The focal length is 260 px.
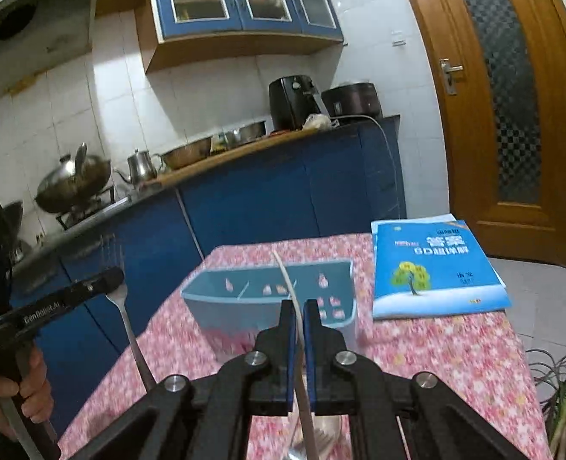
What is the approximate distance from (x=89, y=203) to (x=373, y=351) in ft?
3.003

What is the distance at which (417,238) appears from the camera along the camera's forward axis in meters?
0.444

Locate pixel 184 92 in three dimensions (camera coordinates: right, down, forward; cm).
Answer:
(-48.2, -66.8, 108.0)

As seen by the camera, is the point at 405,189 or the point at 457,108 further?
the point at 405,189

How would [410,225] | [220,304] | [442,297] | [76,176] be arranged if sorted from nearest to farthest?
[220,304] → [442,297] → [410,225] → [76,176]

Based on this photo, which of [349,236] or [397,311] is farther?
[349,236]

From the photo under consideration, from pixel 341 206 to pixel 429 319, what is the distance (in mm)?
867

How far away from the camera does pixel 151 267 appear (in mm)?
653

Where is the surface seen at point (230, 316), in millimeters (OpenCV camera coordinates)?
(-54, 87, 252)

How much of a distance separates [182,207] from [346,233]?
2.432 ft

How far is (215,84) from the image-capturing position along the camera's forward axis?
3.827ft

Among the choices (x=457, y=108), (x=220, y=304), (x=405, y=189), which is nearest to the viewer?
(x=220, y=304)

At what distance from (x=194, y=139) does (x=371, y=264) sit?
1.056 meters

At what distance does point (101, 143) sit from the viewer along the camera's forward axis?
889 mm

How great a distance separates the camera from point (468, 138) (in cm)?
96.3

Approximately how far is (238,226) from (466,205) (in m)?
1.127

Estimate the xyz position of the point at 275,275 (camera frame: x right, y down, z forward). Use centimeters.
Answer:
(-0.8, 5.2, 29.5)

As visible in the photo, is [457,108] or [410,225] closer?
[410,225]

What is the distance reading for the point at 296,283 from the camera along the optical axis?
286 mm

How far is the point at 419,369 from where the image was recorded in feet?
0.727

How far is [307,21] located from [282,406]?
1550 mm

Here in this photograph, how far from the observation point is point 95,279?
18.0cm

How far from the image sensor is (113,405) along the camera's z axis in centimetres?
25.1
